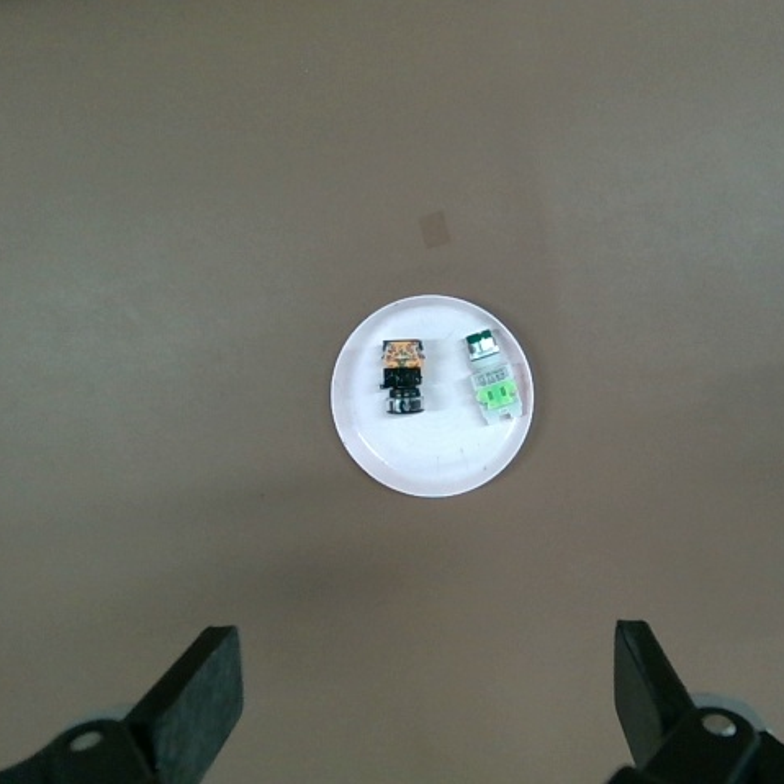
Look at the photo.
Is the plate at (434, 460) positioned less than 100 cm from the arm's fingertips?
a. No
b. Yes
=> b
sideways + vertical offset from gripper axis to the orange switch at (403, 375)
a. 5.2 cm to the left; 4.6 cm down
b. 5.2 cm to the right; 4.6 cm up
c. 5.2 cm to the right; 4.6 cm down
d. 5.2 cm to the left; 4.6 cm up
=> d
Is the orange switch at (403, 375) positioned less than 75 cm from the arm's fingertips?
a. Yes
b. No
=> a
